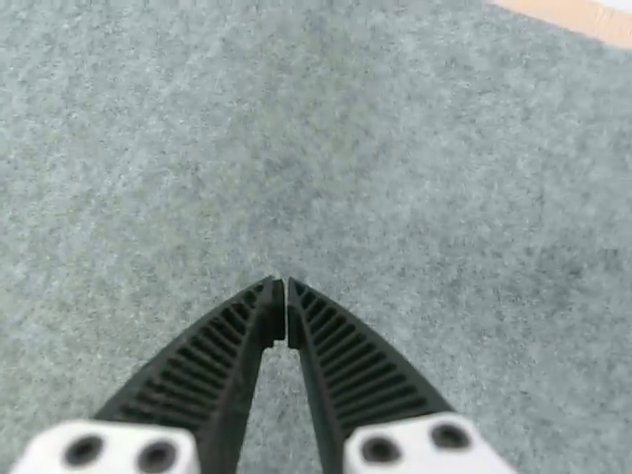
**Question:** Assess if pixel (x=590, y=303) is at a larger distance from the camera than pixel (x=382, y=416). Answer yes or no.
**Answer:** Yes.

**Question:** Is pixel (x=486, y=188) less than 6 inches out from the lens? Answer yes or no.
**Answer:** No.

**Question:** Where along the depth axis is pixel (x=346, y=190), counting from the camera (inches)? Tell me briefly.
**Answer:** The z-distance from the camera to pixel (x=346, y=190) is 8.1 inches.

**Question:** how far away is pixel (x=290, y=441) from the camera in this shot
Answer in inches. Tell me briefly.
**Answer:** Pixel (x=290, y=441) is at a depth of 7.1 inches.

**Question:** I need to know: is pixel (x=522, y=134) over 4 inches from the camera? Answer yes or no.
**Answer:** Yes.

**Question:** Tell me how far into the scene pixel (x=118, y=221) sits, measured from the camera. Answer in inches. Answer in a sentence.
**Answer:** The distance from the camera to pixel (x=118, y=221) comes out to 8.2 inches.

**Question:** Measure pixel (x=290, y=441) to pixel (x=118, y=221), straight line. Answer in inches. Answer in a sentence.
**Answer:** A string stretched from pixel (x=290, y=441) to pixel (x=118, y=221) would measure 4.8 inches.

